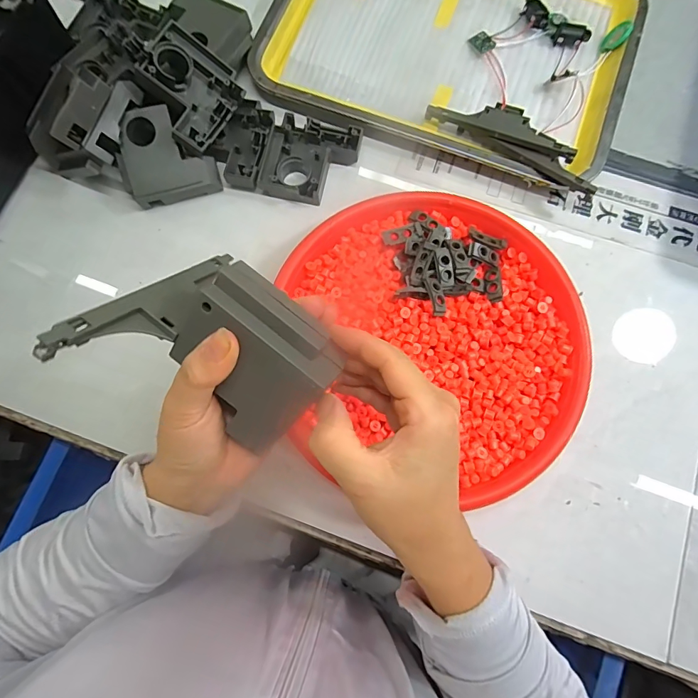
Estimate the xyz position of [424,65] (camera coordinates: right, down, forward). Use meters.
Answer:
(0.077, -0.287, 0.414)

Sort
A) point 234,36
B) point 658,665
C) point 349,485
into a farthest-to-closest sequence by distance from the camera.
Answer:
1. point 234,36
2. point 658,665
3. point 349,485

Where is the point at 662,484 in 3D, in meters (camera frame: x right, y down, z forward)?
(0.254, 0.110, 0.331)

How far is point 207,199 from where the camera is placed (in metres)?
0.382

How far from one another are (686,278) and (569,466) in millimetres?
213

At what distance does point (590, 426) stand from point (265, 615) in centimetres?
28.8

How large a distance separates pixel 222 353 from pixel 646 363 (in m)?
0.355

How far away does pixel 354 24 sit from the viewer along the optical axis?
420 millimetres

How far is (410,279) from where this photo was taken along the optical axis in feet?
1.098

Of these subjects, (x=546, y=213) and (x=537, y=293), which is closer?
(x=537, y=293)

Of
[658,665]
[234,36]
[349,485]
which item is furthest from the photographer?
[234,36]

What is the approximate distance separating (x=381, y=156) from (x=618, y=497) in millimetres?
363

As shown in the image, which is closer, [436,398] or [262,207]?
[436,398]

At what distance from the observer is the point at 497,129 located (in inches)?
14.82

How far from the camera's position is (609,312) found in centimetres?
36.8

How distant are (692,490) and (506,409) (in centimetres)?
16.7

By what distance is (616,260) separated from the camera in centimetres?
37.6

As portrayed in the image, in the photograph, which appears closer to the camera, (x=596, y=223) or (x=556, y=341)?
(x=556, y=341)

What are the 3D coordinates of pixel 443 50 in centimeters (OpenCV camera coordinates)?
(9.6, -30.3, 41.6)

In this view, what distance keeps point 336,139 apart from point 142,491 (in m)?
0.336

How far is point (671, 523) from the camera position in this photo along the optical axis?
0.326 meters

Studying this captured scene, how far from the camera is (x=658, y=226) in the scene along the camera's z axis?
0.383 m

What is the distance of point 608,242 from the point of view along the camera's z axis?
380 mm
